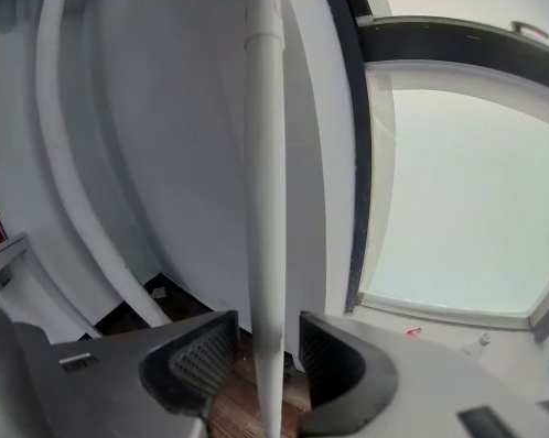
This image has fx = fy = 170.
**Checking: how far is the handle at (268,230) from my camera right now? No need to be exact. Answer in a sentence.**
The camera is 7cm from the handle at (268,230).

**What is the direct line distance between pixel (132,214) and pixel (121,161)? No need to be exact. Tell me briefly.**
About 40cm apart.

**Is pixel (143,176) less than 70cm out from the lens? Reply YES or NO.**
YES

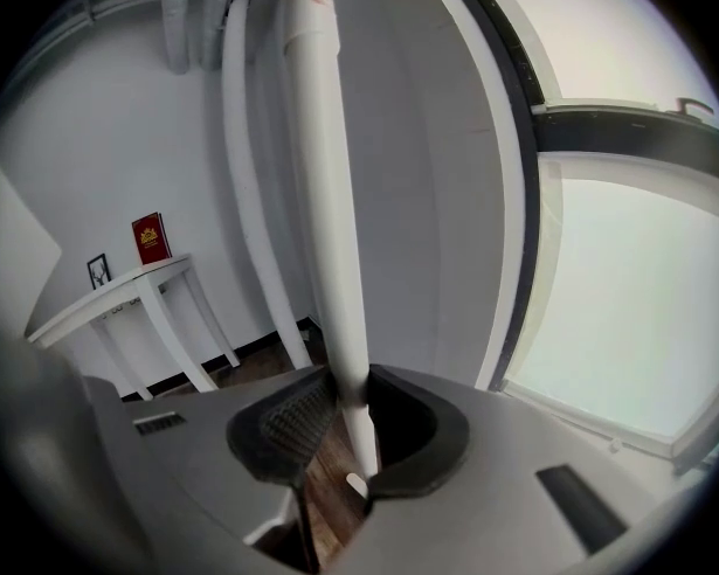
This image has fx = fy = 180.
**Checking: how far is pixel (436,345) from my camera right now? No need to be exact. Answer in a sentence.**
The camera is 34cm from pixel (436,345).

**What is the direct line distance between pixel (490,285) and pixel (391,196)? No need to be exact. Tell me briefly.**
About 22cm apart.

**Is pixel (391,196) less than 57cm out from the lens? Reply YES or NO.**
YES

